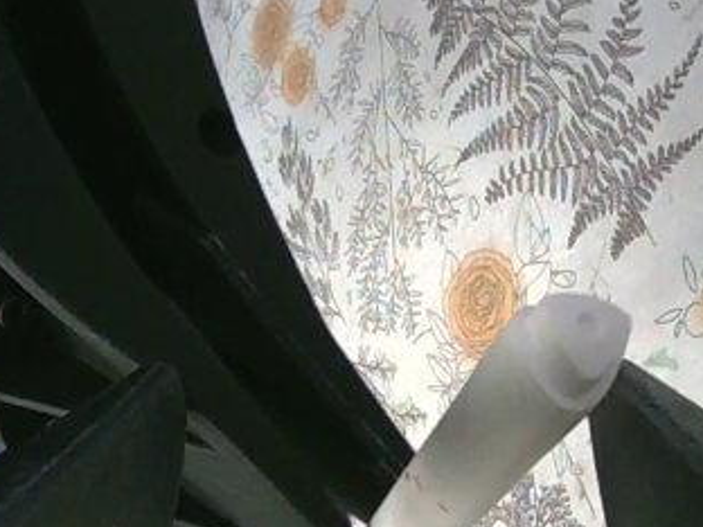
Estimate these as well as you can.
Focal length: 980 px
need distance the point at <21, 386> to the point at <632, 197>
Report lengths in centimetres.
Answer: 19.6 centimetres
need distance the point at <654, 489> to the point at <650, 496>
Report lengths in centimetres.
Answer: 0.2 centimetres
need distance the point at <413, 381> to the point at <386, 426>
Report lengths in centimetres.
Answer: 21.5 centimetres
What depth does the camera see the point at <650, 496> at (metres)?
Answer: 0.113 metres
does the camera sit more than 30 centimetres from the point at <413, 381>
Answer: Yes
